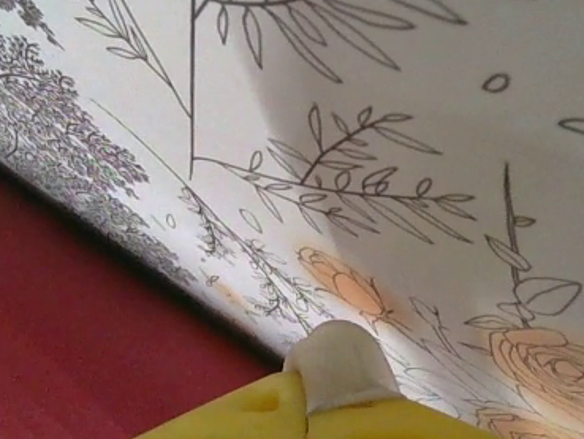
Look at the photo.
Question: Estimate, in the real 3D scene, the distance from point column 100, row 119 to point column 159, row 286. Measure in inches. Leave out the unit.
Answer: 3.8

Question: Find the depth of point column 159, row 286. Measure in inches. Leave out the unit.
Answer: 8.0

Question: Of point column 113, row 7 and point column 250, row 263, which lies nearer to the camera?
Answer: point column 113, row 7

Question: Camera distance of point column 282, row 15 in inches? Leave out the unit.
Answer: 2.3

